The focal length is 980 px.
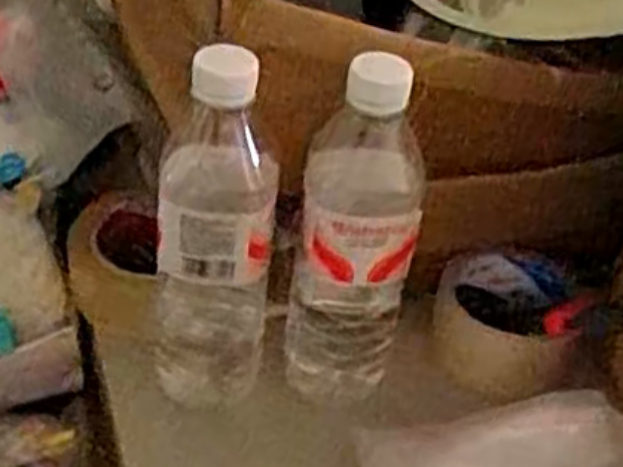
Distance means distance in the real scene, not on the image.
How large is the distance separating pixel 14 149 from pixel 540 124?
1.213 feet

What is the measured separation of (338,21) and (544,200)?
18.8cm

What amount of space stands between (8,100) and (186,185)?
0.869 ft

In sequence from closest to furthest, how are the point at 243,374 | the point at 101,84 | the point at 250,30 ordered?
1. the point at 250,30
2. the point at 243,374
3. the point at 101,84

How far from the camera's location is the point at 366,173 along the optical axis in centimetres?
56.8

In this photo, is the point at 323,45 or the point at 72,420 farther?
the point at 72,420

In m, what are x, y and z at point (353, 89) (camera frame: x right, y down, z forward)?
(0.021, -0.073, 0.497)

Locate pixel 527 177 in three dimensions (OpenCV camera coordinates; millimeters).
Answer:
(133, -35, 608)

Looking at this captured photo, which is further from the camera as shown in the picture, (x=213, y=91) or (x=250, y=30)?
(x=250, y=30)

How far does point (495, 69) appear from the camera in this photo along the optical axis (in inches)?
22.07

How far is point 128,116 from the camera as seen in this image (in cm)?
64.8

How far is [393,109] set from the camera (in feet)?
1.613

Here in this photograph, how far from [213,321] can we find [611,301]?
23.0 centimetres

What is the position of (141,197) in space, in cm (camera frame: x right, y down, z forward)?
(-11.7, -2.5, 67.4)

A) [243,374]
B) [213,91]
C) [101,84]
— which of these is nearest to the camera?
[213,91]

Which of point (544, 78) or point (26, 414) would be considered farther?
point (26, 414)

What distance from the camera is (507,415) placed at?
20.97 inches

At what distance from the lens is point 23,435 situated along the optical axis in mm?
630

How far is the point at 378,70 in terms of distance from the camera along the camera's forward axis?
50.5cm

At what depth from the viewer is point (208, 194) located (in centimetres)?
50.6

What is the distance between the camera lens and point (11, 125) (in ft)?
2.320

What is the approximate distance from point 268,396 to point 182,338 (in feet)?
0.217
